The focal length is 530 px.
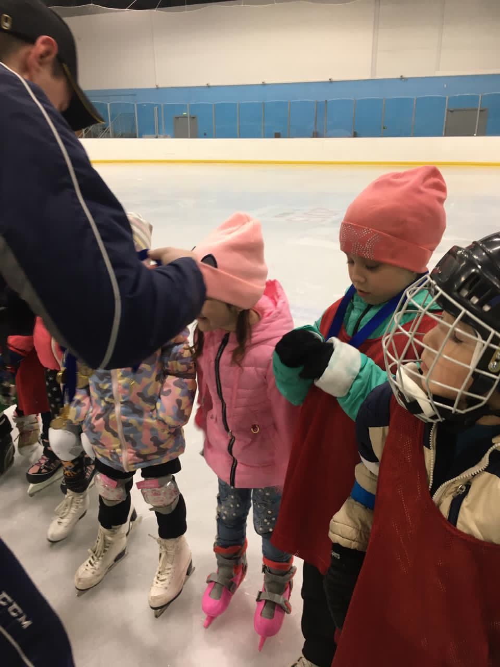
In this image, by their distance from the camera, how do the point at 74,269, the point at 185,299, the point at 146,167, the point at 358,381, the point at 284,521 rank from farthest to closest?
the point at 146,167
the point at 284,521
the point at 358,381
the point at 185,299
the point at 74,269

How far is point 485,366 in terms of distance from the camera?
566 millimetres

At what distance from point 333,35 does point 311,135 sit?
2.97 m

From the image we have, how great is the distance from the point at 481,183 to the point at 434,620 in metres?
8.36

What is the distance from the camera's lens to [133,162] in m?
11.7

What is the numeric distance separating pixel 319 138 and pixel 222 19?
630 cm

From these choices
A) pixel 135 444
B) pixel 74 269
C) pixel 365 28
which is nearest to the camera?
pixel 74 269

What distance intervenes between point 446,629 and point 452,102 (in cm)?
1286

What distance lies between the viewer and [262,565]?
4.68ft

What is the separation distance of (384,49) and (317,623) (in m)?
14.8

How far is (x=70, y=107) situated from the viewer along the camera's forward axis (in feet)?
2.63

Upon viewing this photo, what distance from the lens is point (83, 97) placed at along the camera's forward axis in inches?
31.4

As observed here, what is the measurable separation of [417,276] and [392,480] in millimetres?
478

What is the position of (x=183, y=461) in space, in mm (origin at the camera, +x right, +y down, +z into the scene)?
(-237, 457, 1883)

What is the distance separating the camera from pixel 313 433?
0.98 m

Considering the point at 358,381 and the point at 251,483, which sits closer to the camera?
the point at 358,381

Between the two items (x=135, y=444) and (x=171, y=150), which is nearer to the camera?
(x=135, y=444)

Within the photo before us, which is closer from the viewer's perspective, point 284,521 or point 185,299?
point 185,299

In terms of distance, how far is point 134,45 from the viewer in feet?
50.3

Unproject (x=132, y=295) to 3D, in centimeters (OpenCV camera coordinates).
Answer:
(-13, -4, 57)

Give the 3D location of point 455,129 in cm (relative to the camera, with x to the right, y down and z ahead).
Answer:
(452, -449, 1159)

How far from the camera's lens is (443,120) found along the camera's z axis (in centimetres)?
1176

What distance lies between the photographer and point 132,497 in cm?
176
